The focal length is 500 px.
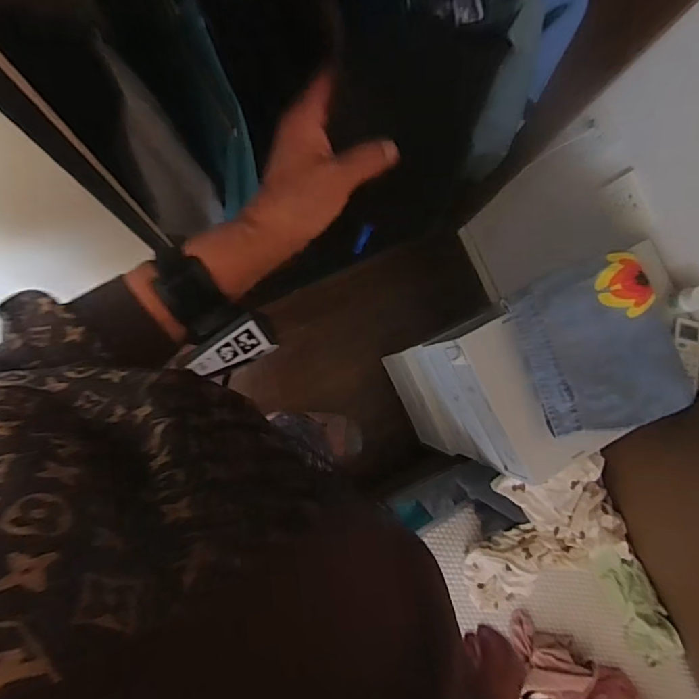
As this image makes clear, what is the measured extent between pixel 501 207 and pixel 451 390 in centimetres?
48.2

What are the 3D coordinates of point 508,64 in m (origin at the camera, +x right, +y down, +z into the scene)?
(0.232, -0.415, 0.732)

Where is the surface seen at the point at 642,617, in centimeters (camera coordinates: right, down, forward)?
(51.7, 47.3, 88.7)

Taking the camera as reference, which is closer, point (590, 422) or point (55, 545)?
point (55, 545)

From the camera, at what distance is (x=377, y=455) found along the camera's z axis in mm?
1527

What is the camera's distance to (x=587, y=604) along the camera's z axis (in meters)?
1.005

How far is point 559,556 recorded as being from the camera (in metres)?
0.907

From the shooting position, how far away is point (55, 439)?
0.555 ft

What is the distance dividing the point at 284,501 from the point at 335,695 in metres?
0.128

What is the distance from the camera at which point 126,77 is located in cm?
55.3

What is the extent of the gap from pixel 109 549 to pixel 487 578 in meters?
0.932

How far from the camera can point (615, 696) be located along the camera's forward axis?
3.082ft

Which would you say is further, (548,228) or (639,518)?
(639,518)

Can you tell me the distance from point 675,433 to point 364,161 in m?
1.066

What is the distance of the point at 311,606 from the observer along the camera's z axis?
0.270 meters

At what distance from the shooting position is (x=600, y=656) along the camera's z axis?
1012 millimetres

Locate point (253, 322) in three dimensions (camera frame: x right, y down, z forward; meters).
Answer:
(-0.068, -0.019, 0.356)

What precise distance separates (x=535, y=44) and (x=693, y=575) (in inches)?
46.62

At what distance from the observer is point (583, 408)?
76.9 cm

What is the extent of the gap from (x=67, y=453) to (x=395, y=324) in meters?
1.297

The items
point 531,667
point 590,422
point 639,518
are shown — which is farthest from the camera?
point 639,518

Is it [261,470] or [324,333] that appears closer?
[261,470]

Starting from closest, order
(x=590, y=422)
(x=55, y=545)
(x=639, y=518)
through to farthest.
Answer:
(x=55, y=545)
(x=590, y=422)
(x=639, y=518)
